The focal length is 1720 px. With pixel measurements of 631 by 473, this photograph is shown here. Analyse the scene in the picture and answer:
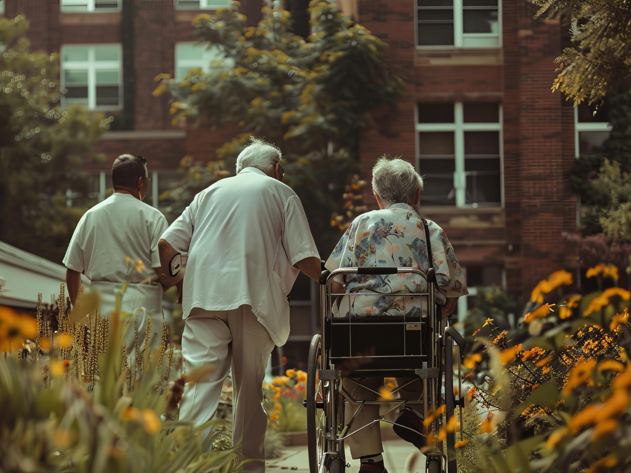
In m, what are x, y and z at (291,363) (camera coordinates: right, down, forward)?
(-0.41, 2.22, 29.84)

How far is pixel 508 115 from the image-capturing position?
30636mm

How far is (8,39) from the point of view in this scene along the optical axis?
3101cm

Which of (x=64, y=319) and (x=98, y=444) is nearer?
(x=98, y=444)

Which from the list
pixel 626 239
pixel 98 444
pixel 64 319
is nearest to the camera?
pixel 98 444

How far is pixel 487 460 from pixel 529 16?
26356 mm

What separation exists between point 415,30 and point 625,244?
590 centimetres

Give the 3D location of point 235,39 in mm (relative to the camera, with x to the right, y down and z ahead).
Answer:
(-1416, -3503, 30537)

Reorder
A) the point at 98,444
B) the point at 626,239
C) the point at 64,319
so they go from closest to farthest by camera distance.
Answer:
the point at 98,444
the point at 64,319
the point at 626,239

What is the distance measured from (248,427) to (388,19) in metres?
23.0

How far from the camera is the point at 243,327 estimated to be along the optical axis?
26.3 ft

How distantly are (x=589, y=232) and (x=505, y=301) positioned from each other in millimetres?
1818

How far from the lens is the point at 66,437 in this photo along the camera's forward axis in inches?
131

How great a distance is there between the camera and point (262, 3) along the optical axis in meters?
31.3

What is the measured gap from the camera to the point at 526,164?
2998 centimetres

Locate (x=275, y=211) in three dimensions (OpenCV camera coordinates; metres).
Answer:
(-0.19, -0.12, 8.26)

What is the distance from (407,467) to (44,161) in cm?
2732

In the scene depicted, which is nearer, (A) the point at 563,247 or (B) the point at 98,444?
(B) the point at 98,444

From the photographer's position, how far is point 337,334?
7.75 m

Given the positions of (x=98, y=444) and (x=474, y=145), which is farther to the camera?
(x=474, y=145)

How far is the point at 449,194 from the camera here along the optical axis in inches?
1222

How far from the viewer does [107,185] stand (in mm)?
32658

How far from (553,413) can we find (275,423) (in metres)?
9.29
